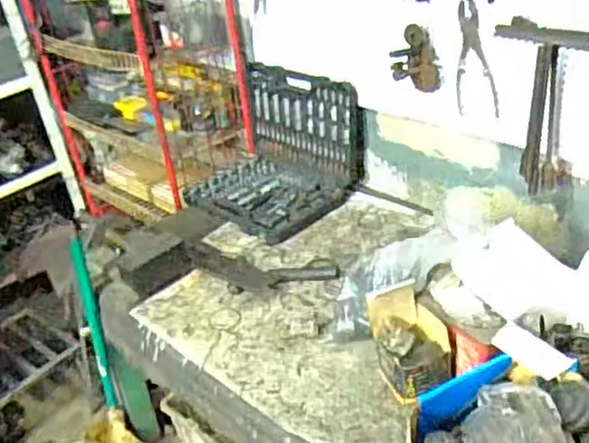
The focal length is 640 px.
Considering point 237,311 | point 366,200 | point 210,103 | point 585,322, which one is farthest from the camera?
point 210,103

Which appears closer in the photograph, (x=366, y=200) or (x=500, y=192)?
(x=500, y=192)

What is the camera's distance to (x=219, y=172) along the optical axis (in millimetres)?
1858

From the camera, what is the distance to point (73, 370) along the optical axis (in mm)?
1898

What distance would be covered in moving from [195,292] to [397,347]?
51.2 cm

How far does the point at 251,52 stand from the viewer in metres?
1.774

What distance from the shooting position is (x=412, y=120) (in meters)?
1.490

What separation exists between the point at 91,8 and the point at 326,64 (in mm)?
772

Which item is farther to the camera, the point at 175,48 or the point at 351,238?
the point at 175,48

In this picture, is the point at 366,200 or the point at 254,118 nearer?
the point at 366,200

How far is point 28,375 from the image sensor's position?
1.817m

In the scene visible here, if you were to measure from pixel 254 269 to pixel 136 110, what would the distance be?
0.853 meters

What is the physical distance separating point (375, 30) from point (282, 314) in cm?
65.9

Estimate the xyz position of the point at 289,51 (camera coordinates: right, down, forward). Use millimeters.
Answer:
(-14, -447, 1677)

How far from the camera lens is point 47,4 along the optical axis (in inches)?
81.74

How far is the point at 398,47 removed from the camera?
137.7cm

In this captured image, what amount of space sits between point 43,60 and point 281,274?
1249mm

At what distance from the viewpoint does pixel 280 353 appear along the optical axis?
1.243 meters

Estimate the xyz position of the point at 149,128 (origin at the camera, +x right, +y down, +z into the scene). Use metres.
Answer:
(-0.460, -0.296, 2.030)

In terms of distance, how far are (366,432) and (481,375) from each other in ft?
0.735

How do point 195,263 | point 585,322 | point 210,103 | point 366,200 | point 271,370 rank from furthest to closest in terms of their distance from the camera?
point 210,103, point 366,200, point 195,263, point 271,370, point 585,322

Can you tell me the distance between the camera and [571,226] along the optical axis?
1390 mm

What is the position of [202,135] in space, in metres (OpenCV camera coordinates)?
(-0.272, -0.253, 1.882)
